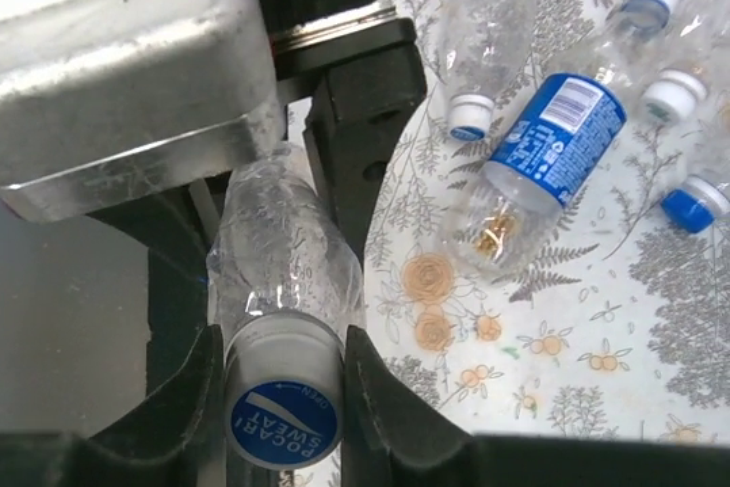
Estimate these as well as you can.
Is it false that the blue cap located at (x=680, y=205) sits left of the photo's centre? -> yes
If the photo were rotated 90 degrees counterclockwise, would the blue cap located at (x=680, y=205) appear above or below the bottle cap located at (x=469, y=114)? -> above
